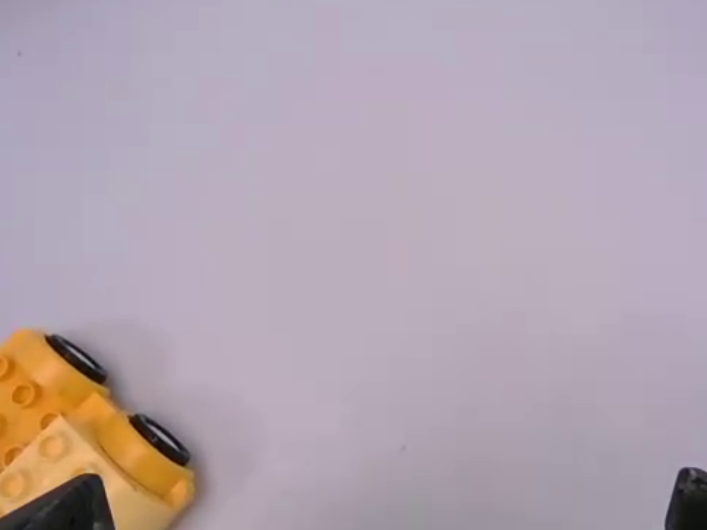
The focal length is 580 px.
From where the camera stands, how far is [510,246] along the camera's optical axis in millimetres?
253

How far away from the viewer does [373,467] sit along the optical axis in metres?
0.22

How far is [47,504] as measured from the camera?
0.08 meters

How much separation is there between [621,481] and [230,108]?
9.54 inches

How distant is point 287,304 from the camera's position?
0.25m

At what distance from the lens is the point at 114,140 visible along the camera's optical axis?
28.4cm

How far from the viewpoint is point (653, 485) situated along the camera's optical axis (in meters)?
0.21

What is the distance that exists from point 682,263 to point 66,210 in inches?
11.03

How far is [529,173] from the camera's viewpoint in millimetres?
267

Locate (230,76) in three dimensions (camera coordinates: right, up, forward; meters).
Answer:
(-0.062, 0.094, 0.296)

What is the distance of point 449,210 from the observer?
0.858 feet

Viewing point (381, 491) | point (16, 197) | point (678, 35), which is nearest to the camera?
point (381, 491)

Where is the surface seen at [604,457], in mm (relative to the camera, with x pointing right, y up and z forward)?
(99, -76, 216)

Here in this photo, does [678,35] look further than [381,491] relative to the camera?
Yes

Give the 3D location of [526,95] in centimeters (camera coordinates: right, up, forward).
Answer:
(8.6, 8.4, 28.4)

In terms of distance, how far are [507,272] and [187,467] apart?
0.508ft

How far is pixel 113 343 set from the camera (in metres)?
0.24

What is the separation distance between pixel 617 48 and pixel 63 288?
293 millimetres

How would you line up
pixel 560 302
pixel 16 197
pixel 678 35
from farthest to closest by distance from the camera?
pixel 678 35 > pixel 16 197 > pixel 560 302

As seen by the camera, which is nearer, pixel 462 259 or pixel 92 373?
pixel 92 373

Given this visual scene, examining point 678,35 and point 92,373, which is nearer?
point 92,373

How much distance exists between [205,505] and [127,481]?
1.61 inches

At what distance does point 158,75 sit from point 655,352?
26.9 centimetres
